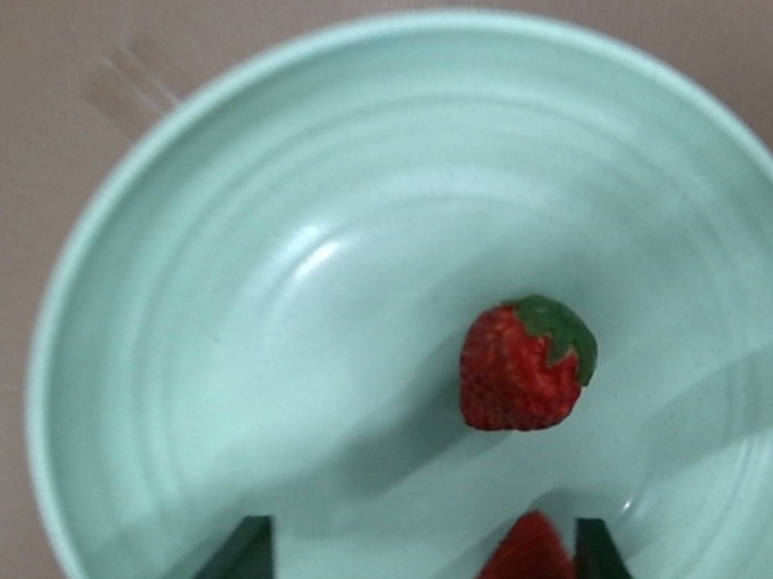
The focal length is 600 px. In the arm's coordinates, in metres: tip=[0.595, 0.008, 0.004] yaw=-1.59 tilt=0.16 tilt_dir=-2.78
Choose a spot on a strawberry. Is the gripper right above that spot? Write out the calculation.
Strawberry: pixel (527, 352)
Going straight down, the gripper lands at: (424, 527)
Offset right in the picture ≈ 0.026 m
Offset up in the picture ≈ 0.057 m
Picture right, in the arm's axes = (cos(yaw), sin(yaw)) = (cos(-1.59), sin(-1.59)) = (-0.019, -1.000)
Picture up, in the arm's axes = (-sin(yaw), cos(yaw)) = (1.000, -0.019)
Move = offset right · picture right + offset up · picture up = 0.026 · (-0.019, -1.000) + 0.057 · (1.000, -0.019) = (0.057, -0.027) m
New position = tip + move = (0.595, 0.008) + (0.057, -0.027) = (0.652, -0.019) m
Distance to move = √(0.057² + (-0.027)²) = 0.063 m
Lined up (within 0.02 m)? 0.063 ≥ 0.02, so no
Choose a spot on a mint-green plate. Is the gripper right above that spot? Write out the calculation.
Mint-green plate: pixel (269, 286)
Going straight down, the gripper lands at: (424, 527)
Offset right in the picture ≈ -0.037 m
Offset up in the picture ≈ 0.071 m
Picture right, in the arm's axes = (cos(yaw), sin(yaw)) = (cos(-1.59), sin(-1.59)) = (-0.019, -1.000)
Picture up, in the arm's axes = (-sin(yaw), cos(yaw)) = (1.000, -0.019)
Move = offset right · picture right + offset up · picture up = -0.037 · (-0.019, -1.000) + 0.071 · (1.000, -0.019) = (0.072, 0.036) m
New position = tip + move = (0.595, 0.008) + (0.072, 0.036) = (0.667, 0.044) m
Distance to move = √(0.072² + 0.036²) = 0.080 m
Lined up (within 0.02 m)? 0.080 ≥ 0.02, so no
